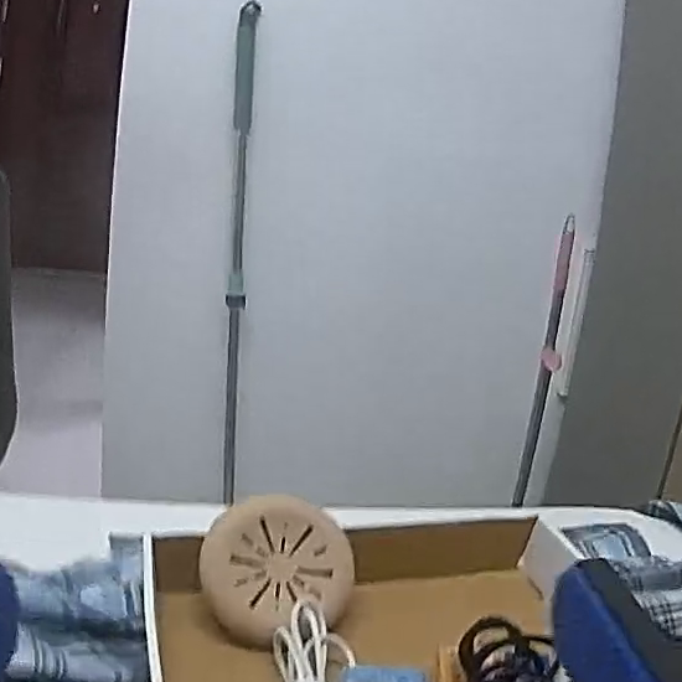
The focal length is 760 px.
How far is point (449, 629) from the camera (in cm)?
40.0
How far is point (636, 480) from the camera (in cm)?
119.8
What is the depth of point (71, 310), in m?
3.581
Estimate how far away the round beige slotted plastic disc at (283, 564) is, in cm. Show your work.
Actual size ≈ 8.4 cm
Edge pixels: (200, 591), (350, 543)
Size in the image = √((350 - 200)² + (591 - 543)²) = 157 px
Distance = focal length × actual size / size in the image = 760 × 8.4 / 157 = 40.7 cm
